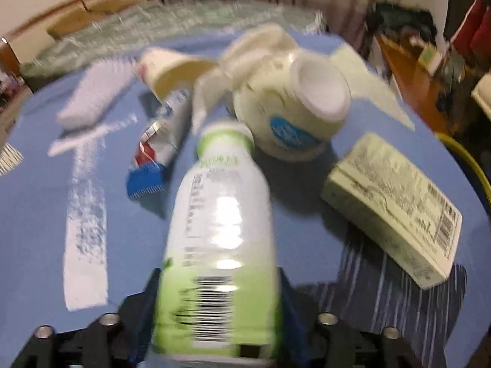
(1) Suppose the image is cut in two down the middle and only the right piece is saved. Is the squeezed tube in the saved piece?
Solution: No.
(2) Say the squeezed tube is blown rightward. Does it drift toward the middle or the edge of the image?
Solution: The middle.
